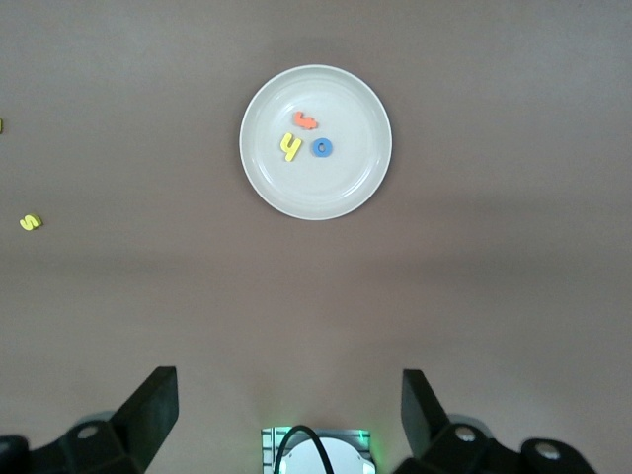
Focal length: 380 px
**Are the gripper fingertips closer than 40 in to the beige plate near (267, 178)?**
Yes

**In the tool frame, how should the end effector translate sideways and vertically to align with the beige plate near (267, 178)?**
Left by 2.2 in, up by 3.9 in

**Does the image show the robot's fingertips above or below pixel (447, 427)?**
Above

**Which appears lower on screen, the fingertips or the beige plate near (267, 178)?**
The fingertips

